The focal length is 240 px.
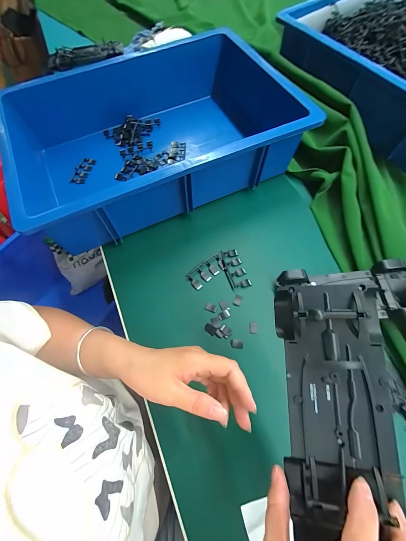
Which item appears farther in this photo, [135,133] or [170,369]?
[135,133]

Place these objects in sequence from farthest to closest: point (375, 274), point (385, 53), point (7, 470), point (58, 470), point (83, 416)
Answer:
point (385, 53) → point (375, 274) → point (83, 416) → point (58, 470) → point (7, 470)

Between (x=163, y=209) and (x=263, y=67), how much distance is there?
1.017 ft

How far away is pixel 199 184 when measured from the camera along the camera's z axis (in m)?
0.36

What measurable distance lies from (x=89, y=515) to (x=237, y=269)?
1.001 ft

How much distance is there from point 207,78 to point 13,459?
2.135 feet

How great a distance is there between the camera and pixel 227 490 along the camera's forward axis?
273 mm

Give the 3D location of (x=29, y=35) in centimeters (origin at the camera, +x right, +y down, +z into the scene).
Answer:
(-88.8, -119.3, 120.6)

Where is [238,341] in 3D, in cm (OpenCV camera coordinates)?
(4.7, 9.8, 33.5)

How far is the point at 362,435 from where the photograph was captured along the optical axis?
0.17 metres

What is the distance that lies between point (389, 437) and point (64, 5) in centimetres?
134.1

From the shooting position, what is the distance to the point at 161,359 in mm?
226

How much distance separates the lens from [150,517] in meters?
0.30

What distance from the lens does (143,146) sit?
482 millimetres

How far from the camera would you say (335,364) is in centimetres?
18.3

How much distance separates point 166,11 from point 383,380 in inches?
38.75

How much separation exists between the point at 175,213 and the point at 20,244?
842 mm

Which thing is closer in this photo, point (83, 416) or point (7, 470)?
point (7, 470)

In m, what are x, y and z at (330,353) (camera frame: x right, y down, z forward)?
(0.095, 0.062, 0.186)

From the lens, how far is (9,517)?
0.15 meters

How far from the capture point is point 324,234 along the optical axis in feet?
1.32

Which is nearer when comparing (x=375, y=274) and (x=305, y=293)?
(x=305, y=293)

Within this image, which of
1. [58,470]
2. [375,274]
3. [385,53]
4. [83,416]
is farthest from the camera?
[385,53]
